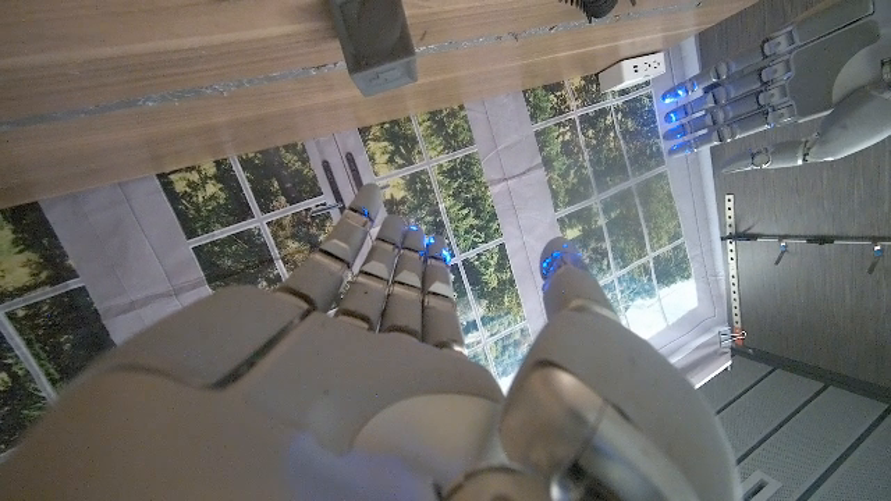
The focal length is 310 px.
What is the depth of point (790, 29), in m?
0.286
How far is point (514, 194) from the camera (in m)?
0.706
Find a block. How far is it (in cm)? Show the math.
Position in the image: (372, 39)
Edge pixels: (343, 50), (409, 32)
Apparent size = √((409 − 343)² + (50 − 32)²) = 68 px
Actual size ≈ 5.1 cm
Depth = focal length × actual size ÷ apparent size = 310 × 5.1 ÷ 68 = 23.2 cm
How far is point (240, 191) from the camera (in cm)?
54.0
